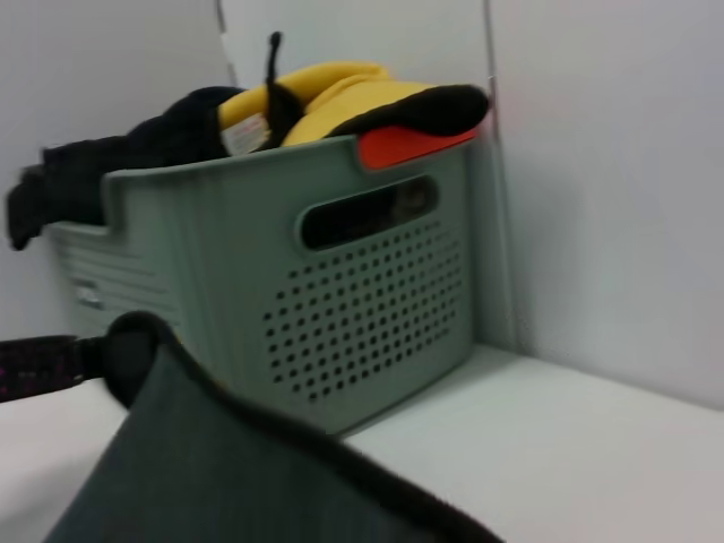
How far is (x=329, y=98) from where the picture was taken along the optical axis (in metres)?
0.478

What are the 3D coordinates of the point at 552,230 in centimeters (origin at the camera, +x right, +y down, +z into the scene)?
(13.5, -3.2, 50.5)

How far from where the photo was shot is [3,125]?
2.262 feet

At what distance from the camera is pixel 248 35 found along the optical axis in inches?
30.01

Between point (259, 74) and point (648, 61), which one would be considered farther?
point (259, 74)

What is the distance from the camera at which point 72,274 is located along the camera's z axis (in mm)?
532

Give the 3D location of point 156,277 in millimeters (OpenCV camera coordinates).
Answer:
(-129, 2, 418)

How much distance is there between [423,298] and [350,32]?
0.875 feet

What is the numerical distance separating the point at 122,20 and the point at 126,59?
0.039m

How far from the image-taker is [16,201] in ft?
1.728

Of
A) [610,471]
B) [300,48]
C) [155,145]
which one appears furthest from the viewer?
[300,48]

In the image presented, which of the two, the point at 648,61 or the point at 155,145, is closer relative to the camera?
the point at 648,61

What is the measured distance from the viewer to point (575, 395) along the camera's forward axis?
0.489 m

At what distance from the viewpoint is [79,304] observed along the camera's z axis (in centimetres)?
54.7

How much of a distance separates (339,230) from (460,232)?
133 millimetres

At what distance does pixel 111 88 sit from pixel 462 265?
0.448 meters

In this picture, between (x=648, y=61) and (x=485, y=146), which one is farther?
(x=485, y=146)

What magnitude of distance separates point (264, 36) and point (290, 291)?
16.45 inches

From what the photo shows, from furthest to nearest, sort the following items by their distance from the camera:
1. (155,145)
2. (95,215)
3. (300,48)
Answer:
(300,48)
(155,145)
(95,215)

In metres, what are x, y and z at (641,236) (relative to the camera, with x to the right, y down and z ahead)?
(0.177, -0.024, 0.449)

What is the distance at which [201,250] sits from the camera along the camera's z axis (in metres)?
0.390

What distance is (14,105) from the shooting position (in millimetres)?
692

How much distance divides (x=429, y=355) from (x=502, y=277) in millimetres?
94
